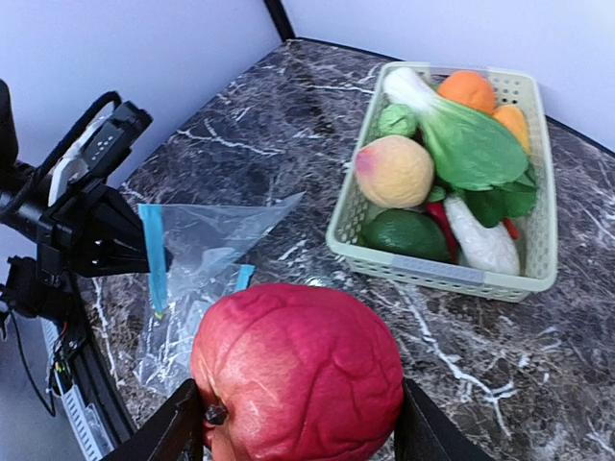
point (378, 102) z-depth: 38 centimetres
camera-to-point (271, 181) distance: 48 centimetres
which farther point (515, 254) vs point (490, 16): point (490, 16)
